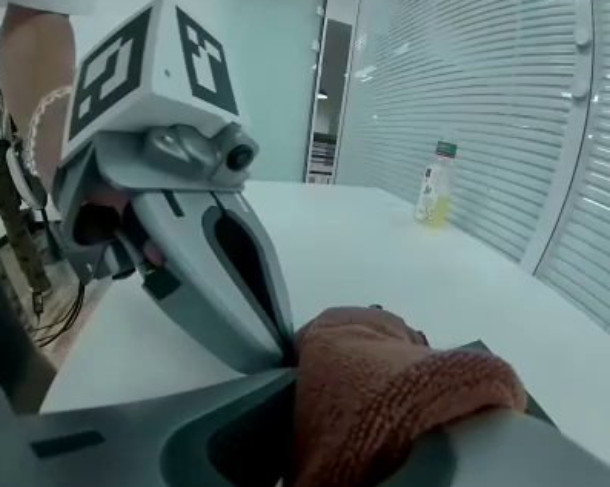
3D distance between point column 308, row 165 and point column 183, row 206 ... 209.6 cm
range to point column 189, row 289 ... 9.3 cm
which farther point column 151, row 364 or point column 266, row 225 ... point column 266, row 225
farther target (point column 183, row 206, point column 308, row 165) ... point column 308, row 165
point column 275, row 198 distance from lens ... 54.5 cm
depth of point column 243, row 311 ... 10.5 cm
